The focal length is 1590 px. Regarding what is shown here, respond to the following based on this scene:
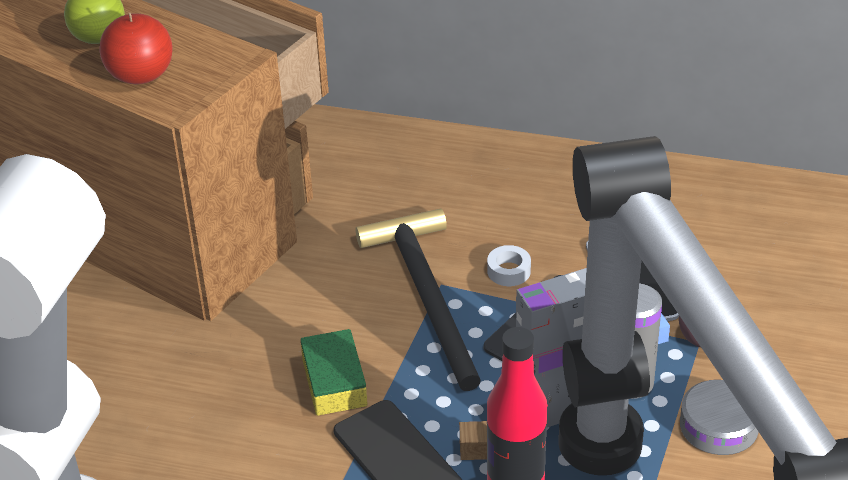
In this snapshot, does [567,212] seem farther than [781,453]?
Yes

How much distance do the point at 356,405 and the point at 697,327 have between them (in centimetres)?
47.7

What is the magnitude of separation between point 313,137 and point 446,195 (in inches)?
8.57

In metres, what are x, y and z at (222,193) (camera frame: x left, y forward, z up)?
(0.228, 1.800, 0.053)

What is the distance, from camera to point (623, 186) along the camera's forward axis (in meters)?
1.428

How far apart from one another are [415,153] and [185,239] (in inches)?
16.34

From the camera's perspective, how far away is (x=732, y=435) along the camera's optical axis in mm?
1682

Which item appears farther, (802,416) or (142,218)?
(142,218)

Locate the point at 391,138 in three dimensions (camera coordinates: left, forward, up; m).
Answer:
(0.044, 2.129, 0.136)

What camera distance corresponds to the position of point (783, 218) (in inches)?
78.23

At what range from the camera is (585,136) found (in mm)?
2156

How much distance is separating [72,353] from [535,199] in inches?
23.93

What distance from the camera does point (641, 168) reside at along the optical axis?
1429mm

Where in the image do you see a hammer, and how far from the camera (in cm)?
(425, 283), 188.0 cm

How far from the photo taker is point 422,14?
2090mm

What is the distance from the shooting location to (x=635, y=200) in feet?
4.700

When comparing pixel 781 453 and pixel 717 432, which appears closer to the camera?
pixel 781 453

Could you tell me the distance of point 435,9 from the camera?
6.824 feet
